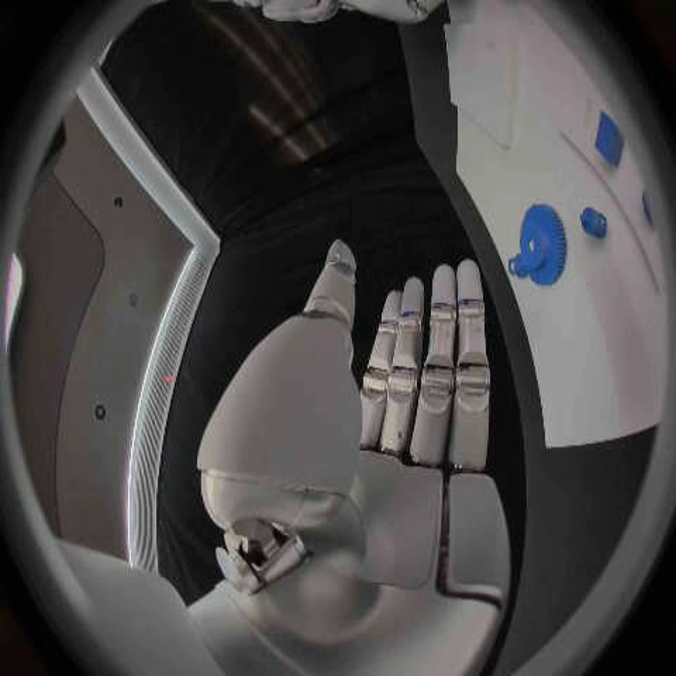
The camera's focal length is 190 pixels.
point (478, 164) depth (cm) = 20.3
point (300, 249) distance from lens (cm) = 92.7
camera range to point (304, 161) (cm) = 96.8
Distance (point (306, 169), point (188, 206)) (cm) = 103.3
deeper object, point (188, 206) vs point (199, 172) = point (188, 206)
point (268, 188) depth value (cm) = 110.9
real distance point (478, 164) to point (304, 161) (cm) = 109.1
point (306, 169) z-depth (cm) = 101.6
